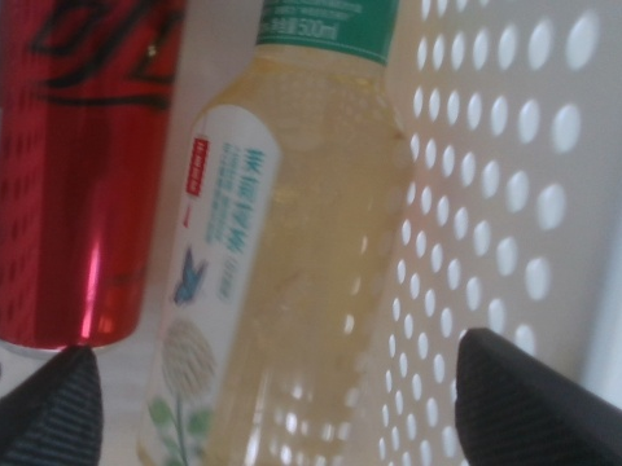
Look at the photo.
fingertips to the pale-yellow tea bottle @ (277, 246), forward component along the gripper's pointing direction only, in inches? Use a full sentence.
The pale-yellow tea bottle @ (277, 246) lies ahead of the gripper tips, along the gripper axis, by 2.2 in.

